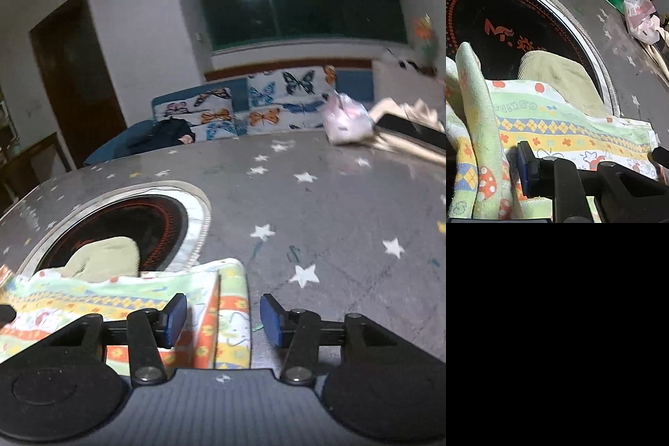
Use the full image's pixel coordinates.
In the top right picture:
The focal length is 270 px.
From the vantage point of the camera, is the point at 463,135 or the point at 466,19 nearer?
the point at 463,135

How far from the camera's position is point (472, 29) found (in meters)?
0.23

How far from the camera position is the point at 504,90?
0.19 m

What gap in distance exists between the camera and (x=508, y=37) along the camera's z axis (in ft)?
0.88

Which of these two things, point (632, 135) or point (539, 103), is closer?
point (539, 103)

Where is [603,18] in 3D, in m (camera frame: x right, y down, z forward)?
(0.102, -0.188, 0.523)

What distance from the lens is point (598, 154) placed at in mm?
227

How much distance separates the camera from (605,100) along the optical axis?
1.158 ft

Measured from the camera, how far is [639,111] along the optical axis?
0.41m

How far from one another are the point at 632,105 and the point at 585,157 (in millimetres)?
214

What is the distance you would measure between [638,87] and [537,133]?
0.32 m

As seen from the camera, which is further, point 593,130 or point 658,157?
point 658,157

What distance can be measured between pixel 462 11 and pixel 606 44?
280 mm

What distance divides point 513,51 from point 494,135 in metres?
0.15

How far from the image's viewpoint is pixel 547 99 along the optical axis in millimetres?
214

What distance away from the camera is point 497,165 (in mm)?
119

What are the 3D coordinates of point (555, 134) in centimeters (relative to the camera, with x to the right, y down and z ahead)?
(-0.1, 1.8, 20.4)

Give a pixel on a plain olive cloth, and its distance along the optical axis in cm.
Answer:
[556, 75], 26.7 cm

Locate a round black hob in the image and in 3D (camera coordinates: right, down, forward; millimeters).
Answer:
[498,17], at (-62, -103, 273)
